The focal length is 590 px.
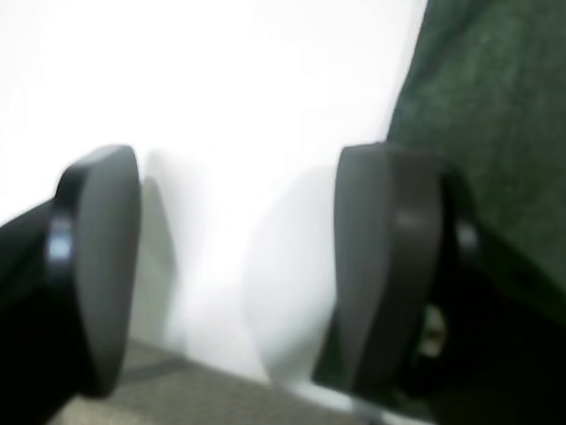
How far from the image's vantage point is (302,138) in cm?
12.1

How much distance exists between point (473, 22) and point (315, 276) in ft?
0.200

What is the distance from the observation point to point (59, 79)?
0.393 feet

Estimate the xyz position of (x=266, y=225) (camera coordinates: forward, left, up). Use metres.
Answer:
(0.120, 0.003, -0.003)

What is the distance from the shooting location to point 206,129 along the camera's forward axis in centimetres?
12.0

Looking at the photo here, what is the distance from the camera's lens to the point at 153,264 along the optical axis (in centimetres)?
12.0

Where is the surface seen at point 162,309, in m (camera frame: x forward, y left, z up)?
(0.119, 0.025, -0.020)

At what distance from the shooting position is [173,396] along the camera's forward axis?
79.6 centimetres

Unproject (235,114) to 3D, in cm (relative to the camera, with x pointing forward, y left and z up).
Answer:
(12.0, 1.0, 2.0)

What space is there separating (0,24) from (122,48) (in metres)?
0.026

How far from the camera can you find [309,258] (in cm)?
12.1

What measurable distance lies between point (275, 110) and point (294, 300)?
0.039 m

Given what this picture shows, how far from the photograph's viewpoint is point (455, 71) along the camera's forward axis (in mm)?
121

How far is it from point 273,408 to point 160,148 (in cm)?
73.7

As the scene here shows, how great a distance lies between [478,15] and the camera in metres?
0.121

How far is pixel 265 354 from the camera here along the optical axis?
0.392ft

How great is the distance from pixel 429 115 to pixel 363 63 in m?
0.017
